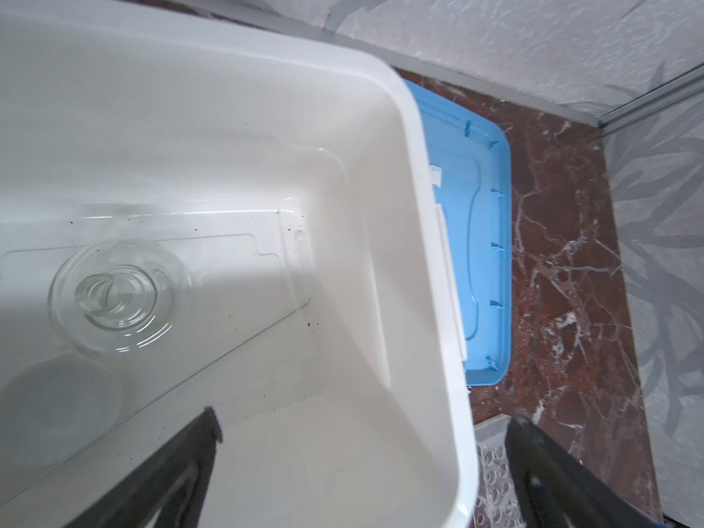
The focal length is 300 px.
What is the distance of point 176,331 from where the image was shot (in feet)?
0.83

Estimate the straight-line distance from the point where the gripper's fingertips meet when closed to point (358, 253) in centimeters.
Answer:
13.0

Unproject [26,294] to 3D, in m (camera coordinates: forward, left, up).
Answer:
(0.221, 0.237, -0.020)

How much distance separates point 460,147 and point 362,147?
0.27 metres

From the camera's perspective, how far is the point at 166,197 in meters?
0.25

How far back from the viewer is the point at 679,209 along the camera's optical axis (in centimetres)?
52.0

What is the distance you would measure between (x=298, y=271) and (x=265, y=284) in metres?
0.03

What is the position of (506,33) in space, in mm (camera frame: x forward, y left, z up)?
(398, -211, 295)

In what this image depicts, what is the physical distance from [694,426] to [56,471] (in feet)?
2.88

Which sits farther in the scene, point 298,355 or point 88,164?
point 298,355

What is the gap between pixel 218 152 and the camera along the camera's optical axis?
0.635 feet

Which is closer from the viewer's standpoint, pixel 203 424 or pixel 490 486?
pixel 203 424

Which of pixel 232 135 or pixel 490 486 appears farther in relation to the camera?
pixel 490 486

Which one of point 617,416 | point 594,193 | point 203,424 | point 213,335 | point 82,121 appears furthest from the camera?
point 594,193

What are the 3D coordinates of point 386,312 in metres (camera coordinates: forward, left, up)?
(0.186, -0.022, -0.029)

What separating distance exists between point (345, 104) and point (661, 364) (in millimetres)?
753

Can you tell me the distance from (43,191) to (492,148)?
1.582ft

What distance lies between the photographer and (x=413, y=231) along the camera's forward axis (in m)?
0.16

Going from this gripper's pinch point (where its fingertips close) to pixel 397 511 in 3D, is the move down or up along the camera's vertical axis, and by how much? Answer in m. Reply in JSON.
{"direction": "down", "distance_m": 0.067}

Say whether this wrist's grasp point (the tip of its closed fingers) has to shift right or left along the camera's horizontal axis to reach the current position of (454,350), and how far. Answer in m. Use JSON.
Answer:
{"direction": "right", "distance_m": 0.051}

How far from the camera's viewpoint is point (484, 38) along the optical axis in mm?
403

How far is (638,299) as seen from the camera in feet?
1.89

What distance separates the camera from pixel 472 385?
14.08 inches

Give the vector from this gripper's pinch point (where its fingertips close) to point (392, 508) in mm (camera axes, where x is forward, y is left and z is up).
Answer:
(59, -19, -68)

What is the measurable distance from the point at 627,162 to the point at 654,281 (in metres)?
0.23

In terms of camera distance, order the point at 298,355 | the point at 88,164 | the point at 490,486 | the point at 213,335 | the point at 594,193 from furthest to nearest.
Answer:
1. the point at 594,193
2. the point at 490,486
3. the point at 298,355
4. the point at 213,335
5. the point at 88,164

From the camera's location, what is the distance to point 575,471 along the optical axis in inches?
2.65
